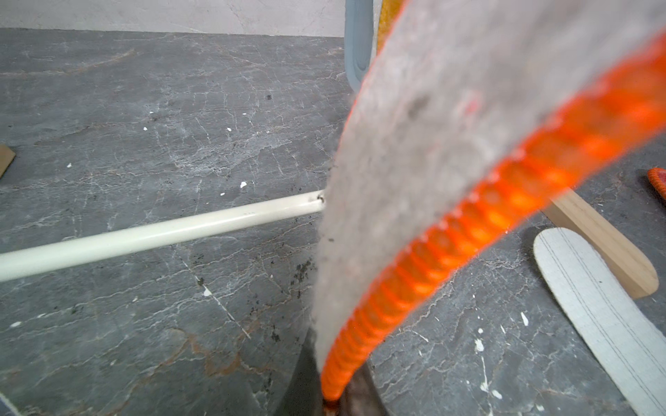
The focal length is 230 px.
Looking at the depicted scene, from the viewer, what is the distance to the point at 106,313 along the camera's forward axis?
0.123 m

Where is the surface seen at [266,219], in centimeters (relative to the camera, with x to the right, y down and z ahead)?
(-4.1, 1.2, 14.5)

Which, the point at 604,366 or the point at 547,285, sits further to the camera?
the point at 547,285

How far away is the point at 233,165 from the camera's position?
0.195 meters

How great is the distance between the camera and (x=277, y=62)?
0.312 metres

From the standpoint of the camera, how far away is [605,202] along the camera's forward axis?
20.9cm

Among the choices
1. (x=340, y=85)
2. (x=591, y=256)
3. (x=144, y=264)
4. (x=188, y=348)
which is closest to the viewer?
(x=188, y=348)

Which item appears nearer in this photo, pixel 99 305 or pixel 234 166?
pixel 99 305

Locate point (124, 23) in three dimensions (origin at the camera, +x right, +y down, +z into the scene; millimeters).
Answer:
(-299, -236, 334)

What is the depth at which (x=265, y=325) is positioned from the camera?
0.127 meters

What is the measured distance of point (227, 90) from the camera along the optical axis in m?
0.262

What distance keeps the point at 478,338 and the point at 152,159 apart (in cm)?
26.0

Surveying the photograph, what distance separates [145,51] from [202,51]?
0.220 feet

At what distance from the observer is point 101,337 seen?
11.7 centimetres

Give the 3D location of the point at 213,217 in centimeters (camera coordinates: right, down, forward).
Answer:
(-7.0, 1.0, 13.7)

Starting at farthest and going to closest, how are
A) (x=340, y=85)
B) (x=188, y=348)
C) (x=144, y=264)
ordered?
(x=340, y=85) > (x=144, y=264) > (x=188, y=348)

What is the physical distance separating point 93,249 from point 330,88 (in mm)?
255

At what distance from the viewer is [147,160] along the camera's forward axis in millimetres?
190

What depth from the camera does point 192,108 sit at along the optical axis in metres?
0.236

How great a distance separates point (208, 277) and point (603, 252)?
0.264m

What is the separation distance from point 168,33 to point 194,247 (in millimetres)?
349

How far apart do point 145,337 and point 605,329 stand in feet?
0.852
